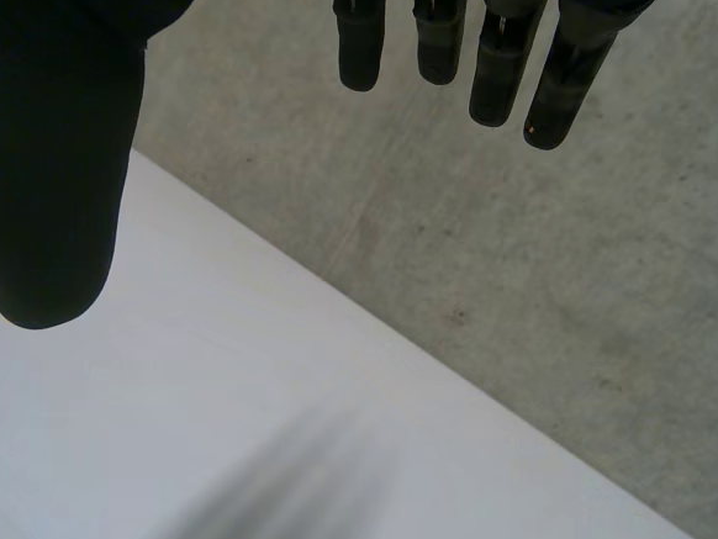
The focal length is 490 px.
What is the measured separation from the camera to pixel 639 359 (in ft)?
2.065

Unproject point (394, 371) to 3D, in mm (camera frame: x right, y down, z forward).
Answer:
(45, 132, 635)

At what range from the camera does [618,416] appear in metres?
0.649

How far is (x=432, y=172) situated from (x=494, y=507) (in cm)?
42.7

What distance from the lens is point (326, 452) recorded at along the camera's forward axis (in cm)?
46.3

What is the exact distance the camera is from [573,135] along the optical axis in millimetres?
619

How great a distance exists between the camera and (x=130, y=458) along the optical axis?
0.360 m

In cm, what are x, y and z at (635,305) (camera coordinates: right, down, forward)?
(34.8, 4.5, 62.2)

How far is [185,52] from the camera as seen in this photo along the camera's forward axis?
2.684 feet

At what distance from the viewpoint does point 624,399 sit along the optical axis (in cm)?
64.2

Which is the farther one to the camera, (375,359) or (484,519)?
(375,359)

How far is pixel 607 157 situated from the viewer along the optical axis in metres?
0.609

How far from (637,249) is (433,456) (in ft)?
1.174

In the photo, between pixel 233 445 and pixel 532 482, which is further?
pixel 532 482

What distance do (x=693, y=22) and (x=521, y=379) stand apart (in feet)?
1.575

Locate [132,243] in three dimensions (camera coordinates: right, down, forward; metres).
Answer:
(-0.275, -0.032, 0.579)

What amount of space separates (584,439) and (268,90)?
0.693m

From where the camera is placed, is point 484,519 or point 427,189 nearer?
point 484,519

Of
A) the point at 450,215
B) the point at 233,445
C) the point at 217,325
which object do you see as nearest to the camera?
the point at 233,445

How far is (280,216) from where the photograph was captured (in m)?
0.793

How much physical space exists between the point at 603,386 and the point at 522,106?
15.04 inches

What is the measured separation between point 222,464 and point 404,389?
0.276m

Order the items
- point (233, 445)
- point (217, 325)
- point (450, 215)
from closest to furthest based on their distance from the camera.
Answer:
point (233, 445)
point (217, 325)
point (450, 215)
